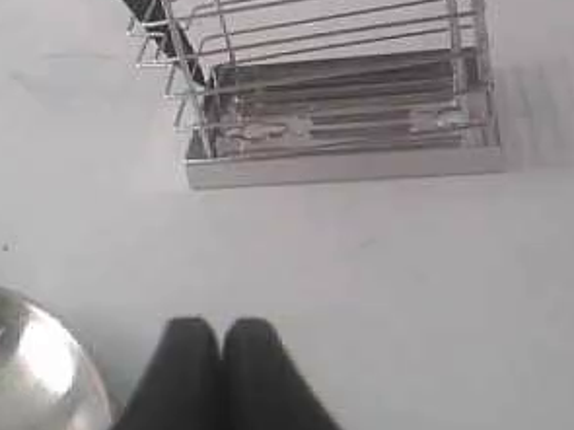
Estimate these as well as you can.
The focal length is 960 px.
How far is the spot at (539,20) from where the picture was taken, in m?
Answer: Roughly 0.609 meters from the viewpoint.
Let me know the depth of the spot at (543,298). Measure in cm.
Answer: The depth is 40.3 centimeters.
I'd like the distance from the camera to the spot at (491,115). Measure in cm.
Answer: The depth is 49.5 centimeters.
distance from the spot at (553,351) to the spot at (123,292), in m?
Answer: That's roughly 0.182 meters.
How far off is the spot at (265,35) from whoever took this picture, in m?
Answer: The camera is 0.638 meters from the spot at (265,35).
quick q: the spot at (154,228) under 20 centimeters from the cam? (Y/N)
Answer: N
